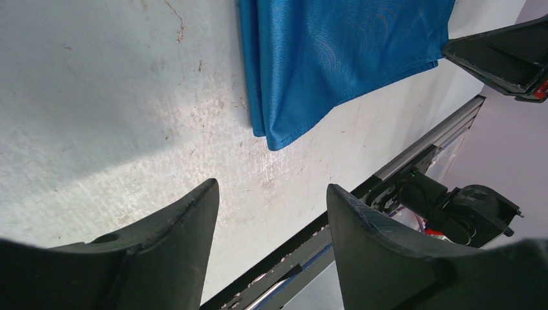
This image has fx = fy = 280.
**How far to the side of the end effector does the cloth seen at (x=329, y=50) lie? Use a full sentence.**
The left/right displacement of the cloth seen at (x=329, y=50) relative to the tool tip is 4 centimeters right.

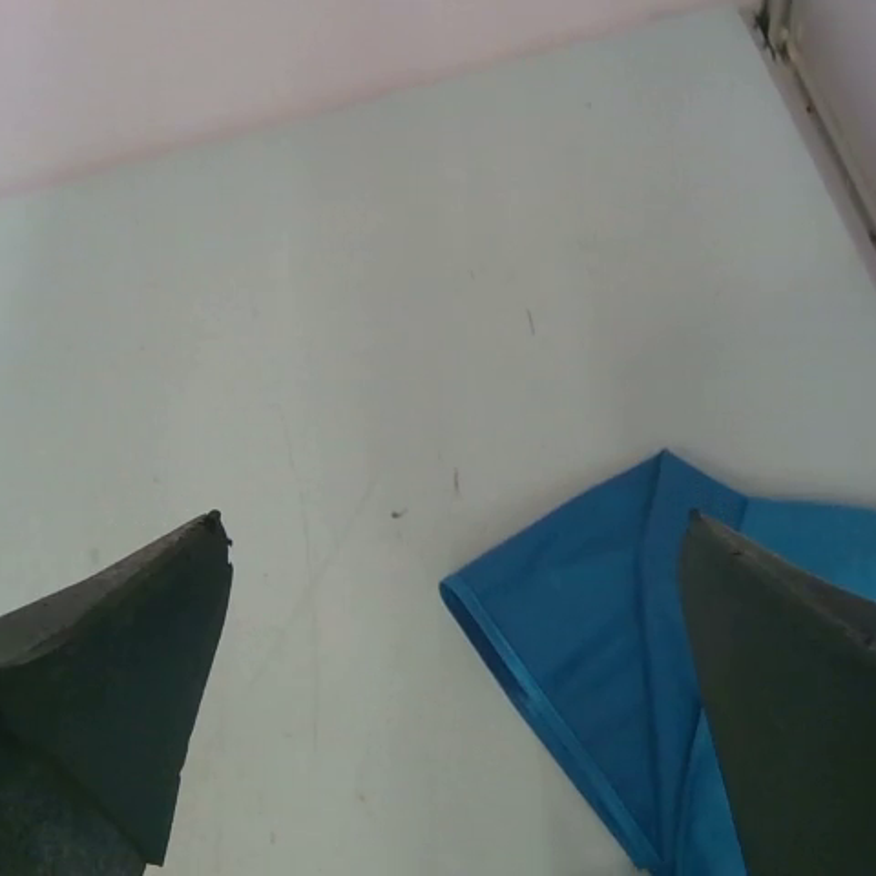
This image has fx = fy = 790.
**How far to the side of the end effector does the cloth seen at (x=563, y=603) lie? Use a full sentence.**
The left/right displacement of the cloth seen at (x=563, y=603) relative to the tool tip is 7 centimeters right.

